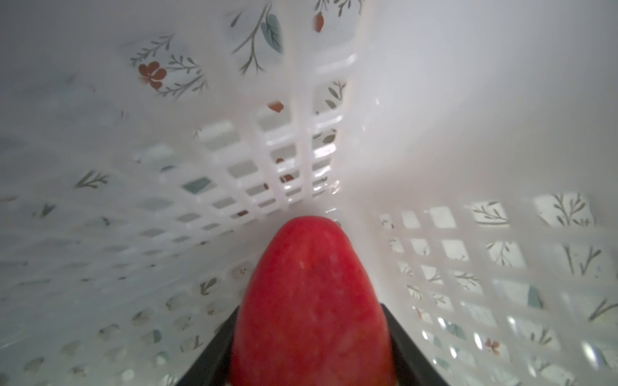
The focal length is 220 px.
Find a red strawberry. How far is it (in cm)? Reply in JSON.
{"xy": [311, 300], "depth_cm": 7.0}
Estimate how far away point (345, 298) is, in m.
0.072
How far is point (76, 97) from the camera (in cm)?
10.9
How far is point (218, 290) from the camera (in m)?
0.106
